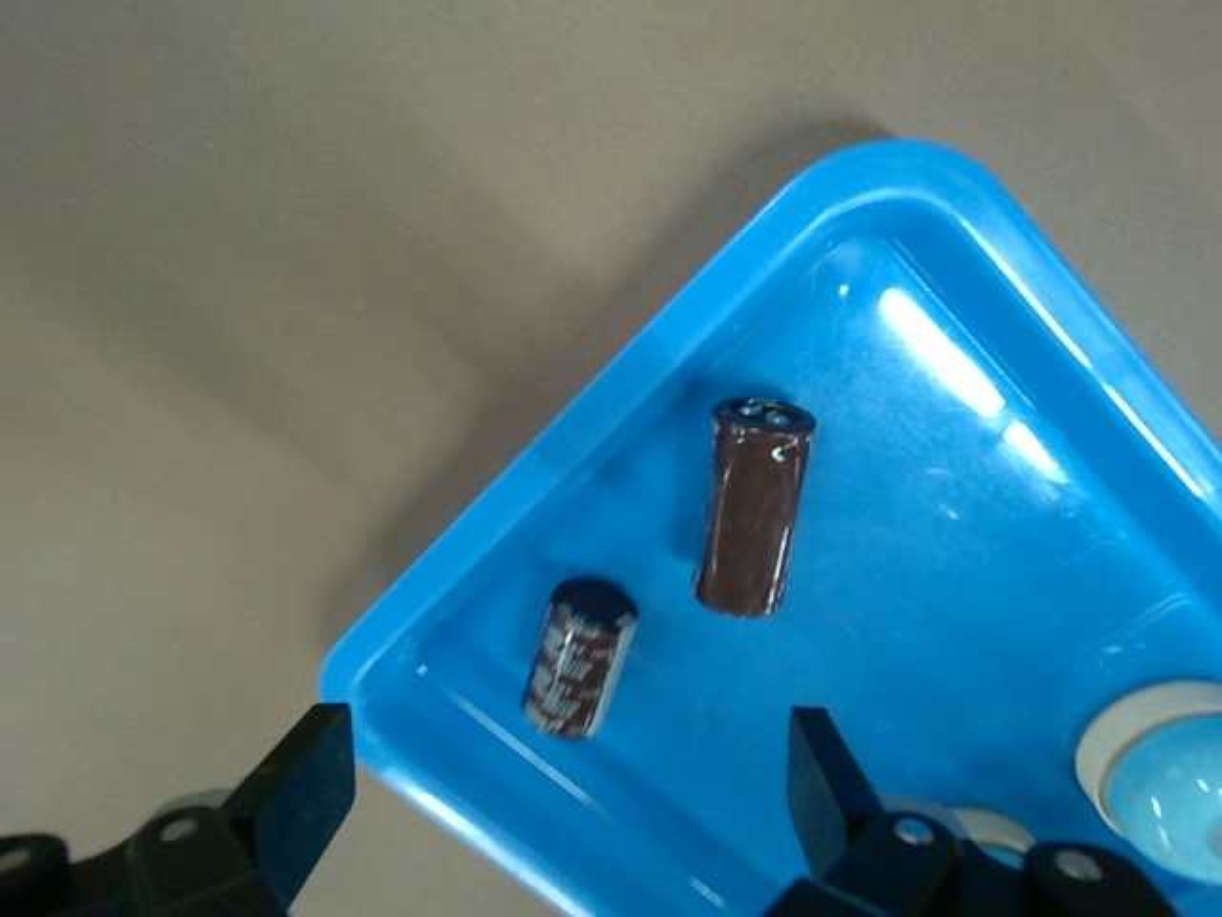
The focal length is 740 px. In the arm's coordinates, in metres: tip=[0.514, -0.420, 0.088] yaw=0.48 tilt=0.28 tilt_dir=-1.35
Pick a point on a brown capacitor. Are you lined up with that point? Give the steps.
Brown capacitor: pixel (760, 434)
Where the gripper would land: (605, 555)
Error right in the picture ≈ 0.046 m
Error up in the picture ≈ 0.052 m
Picture right, in the arm's axes = (cos(yaw), sin(yaw)) = (cos(0.48), sin(0.48)) = (0.887, 0.462)
Picture up, in the arm's axes = (-sin(yaw), cos(yaw)) = (-0.462, 0.887)
Move = error right · picture right + error up · picture up = 0.046 · (0.887, 0.462) + 0.052 · (-0.462, 0.887) = (0.017, 0.067) m
Goal = tip + move = (0.514, -0.420) + (0.017, 0.067) = (0.531, -0.353) m
Distance to move = √(0.017² + 0.067²) = 0.069 m
Lined up (within 0.02 m)? 0.069 ≥ 0.02, so no
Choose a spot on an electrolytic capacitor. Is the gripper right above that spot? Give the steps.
Electrolytic capacitor: pixel (592, 616)
Where the gripper would land: (605, 555)
Error right in the picture ≈ -0.002 m
Error up in the picture ≈ -0.010 m
Picture right, in the arm's axes = (cos(yaw), sin(yaw)) = (cos(0.48), sin(0.48)) = (0.887, 0.462)
Picture up, in the arm's axes = (-sin(yaw), cos(yaw)) = (-0.462, 0.887)
Move = error right · picture right + error up · picture up = -0.002 · (0.887, 0.462) + (-0.010) · (-0.462, 0.887) = (0.003, -0.010) m
Goal = tip + move = (0.514, -0.420) + (0.003, -0.010) = (0.517, -0.430) m
Distance to move = √(0.003² + (-0.010)²) = 0.010 m
Lined up (within 0.02 m)? 0.010 < 0.02, so yes
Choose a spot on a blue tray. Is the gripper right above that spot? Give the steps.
Blue tray: pixel (1007, 545)
Where the gripper would land: (605, 555)
Error right in the picture ≈ 0.131 m
Error up in the picture ≈ 0.005 m
Picture right, in the arm's axes = (cos(yaw), sin(yaw)) = (cos(0.48), sin(0.48)) = (0.887, 0.462)
Picture up, in the arm's axes = (-sin(yaw), cos(yaw)) = (-0.462, 0.887)
Move = error right · picture right + error up · picture up = 0.131 · (0.887, 0.462) + 0.005 · (-0.462, 0.887) = (0.114, 0.065) m
Goal = tip + move = (0.514, -0.420) + (0.114, 0.065) = (0.628, -0.355) m
Distance to move = √(0.114² + 0.065²) = 0.131 m
Lined up (within 0.02 m)? 0.131 ≥ 0.02, so no
